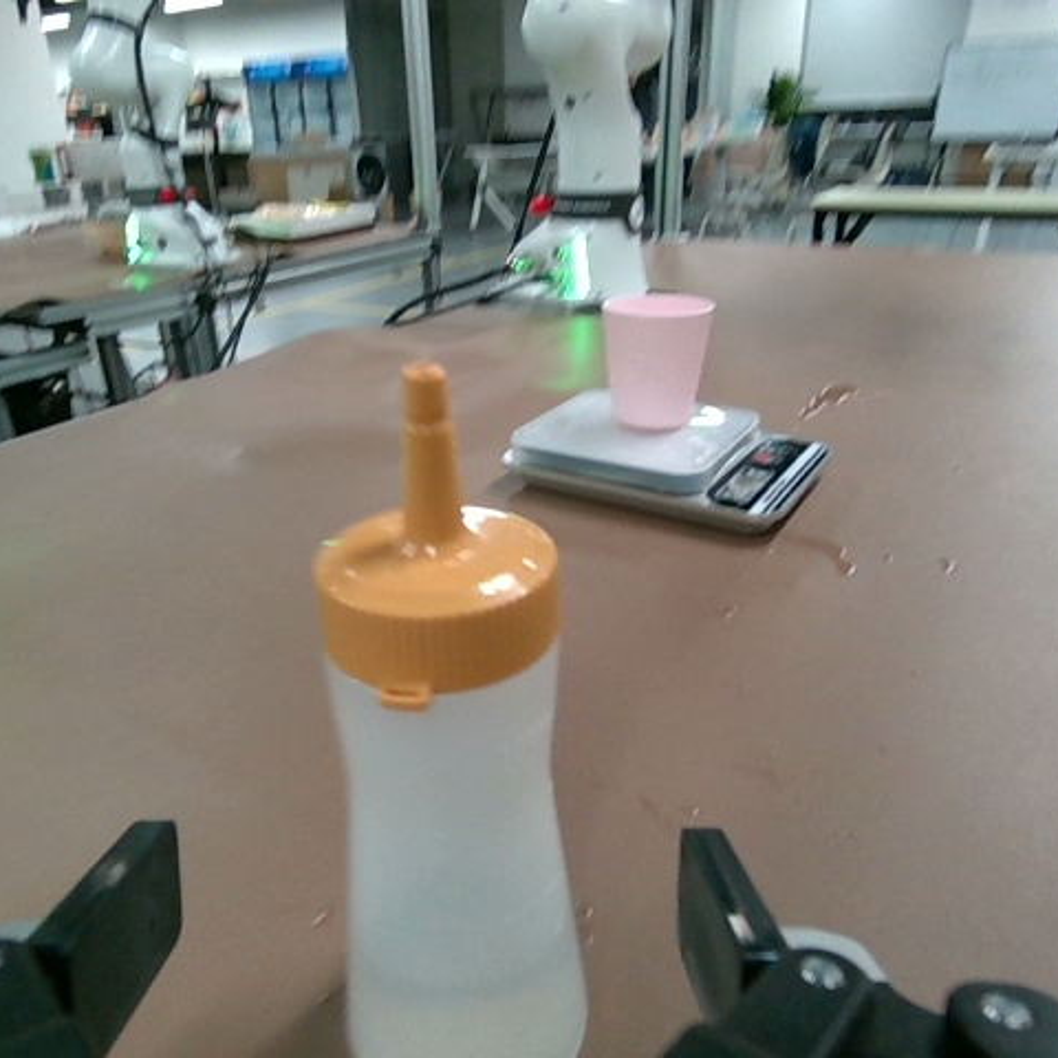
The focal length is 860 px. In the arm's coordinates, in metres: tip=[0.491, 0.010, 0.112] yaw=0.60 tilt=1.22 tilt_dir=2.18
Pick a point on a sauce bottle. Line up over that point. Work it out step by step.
Sauce bottle: pixel (448, 781)
Where the gripper would land: below the image
Error right in the image ~ 0.001 m
Error up in the image ~ 0.019 m
Image right, in the arm's axes = (cos(yaw), sin(yaw)) = (cos(0.60), sin(0.60)) = (0.825, 0.565)
Image up, in the arm's axes = (-sin(yaw), cos(yaw)) = (-0.565, 0.825)
Move = error right * image right + error up * image up = 0.001 * (0.825, 0.565) + 0.019 * (-0.565, 0.825) = (-0.010, 0.016) m
New position = tip + move = (0.491, 0.010) + (-0.010, 0.016) = (0.481, 0.026) m
Distance to move = sqrt((-0.010)**2 + 0.016**2) = 0.019 m
Lined up to begin with (within 0.02 m)? 0.019 < 0.02, so yes
